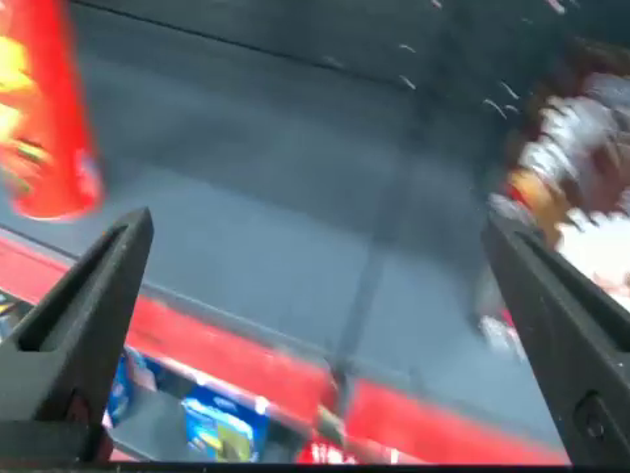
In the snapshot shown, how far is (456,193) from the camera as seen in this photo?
0.412 meters

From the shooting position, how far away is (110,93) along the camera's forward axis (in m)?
0.449

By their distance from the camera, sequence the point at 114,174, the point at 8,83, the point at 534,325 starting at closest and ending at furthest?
the point at 534,325 < the point at 8,83 < the point at 114,174

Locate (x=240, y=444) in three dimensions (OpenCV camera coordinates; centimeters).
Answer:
(-9.3, 26.0, 53.3)

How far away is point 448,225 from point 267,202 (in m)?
0.160

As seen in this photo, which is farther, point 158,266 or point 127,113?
point 127,113

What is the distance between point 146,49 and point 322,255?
34.7 centimetres

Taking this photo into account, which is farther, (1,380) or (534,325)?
(534,325)

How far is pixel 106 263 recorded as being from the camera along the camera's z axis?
94 mm

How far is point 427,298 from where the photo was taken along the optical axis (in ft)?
1.090

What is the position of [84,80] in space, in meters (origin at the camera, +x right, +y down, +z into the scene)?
(-0.256, -0.173, 0.460)

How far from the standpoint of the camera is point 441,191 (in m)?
0.413

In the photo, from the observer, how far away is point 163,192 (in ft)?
1.191

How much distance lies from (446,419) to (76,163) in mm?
310

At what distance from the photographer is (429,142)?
1.471ft

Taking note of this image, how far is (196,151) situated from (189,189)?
0.174 ft

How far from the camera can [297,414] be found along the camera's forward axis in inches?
11.79

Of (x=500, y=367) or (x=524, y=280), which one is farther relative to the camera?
(x=500, y=367)

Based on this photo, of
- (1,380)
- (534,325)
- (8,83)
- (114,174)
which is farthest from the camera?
(114,174)

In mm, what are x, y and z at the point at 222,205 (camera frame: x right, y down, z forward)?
(-80, -27, 364)

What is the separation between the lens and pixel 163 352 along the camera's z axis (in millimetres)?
309

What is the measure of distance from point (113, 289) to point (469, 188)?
38.4cm

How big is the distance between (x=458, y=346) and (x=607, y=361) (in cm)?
24.6
